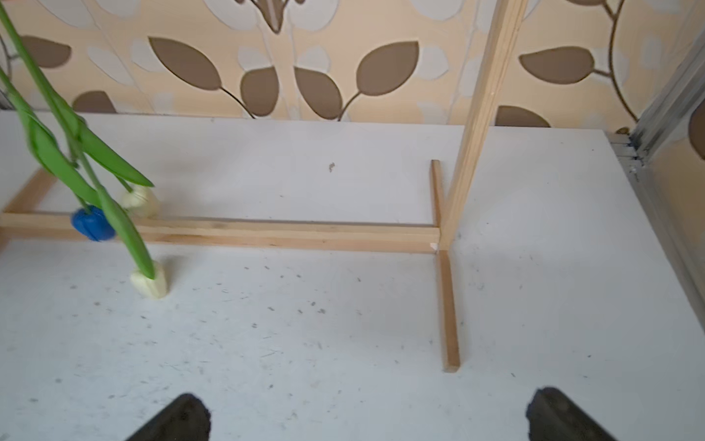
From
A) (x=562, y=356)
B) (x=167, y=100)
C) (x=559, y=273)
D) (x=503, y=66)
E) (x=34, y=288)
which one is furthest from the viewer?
(x=167, y=100)

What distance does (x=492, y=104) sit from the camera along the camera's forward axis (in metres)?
0.23

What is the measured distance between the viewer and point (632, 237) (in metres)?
0.41

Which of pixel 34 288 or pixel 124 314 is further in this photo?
pixel 34 288

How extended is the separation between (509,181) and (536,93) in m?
0.13

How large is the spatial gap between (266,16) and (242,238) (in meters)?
0.29

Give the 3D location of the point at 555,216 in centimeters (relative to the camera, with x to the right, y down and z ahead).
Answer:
(27.6, -0.5, 44.2)

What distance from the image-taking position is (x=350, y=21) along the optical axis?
1.496ft

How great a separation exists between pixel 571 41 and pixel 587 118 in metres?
0.13

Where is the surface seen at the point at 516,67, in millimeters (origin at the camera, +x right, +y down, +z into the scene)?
(234, -203, 467)

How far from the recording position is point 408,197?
48.3 centimetres

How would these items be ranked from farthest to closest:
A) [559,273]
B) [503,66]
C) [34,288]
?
[34,288], [559,273], [503,66]

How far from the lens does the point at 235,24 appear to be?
48.2cm

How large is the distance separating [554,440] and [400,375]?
0.902 feet

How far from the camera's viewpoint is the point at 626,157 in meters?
0.51

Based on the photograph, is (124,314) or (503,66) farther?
(124,314)

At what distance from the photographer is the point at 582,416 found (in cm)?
7.9

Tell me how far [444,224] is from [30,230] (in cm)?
56.5

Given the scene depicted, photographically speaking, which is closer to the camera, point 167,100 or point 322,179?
point 322,179

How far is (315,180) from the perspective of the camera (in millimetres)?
519

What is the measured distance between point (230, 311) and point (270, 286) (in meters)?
0.05

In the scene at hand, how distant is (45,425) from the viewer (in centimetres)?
33.8

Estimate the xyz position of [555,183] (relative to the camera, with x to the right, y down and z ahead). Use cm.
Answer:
(29.8, -5.1, 47.8)
